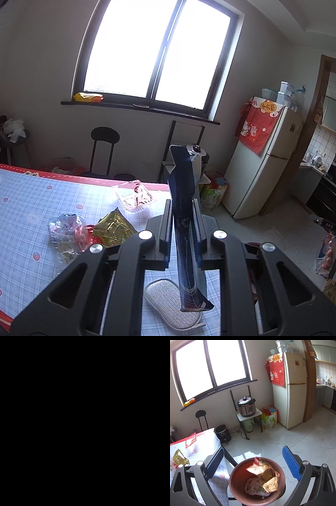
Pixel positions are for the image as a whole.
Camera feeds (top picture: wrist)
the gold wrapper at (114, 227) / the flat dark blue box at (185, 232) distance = 0.34 m
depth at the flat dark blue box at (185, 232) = 0.11 m
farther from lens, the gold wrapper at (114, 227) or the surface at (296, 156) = the surface at (296, 156)
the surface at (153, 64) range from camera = 1.27 m
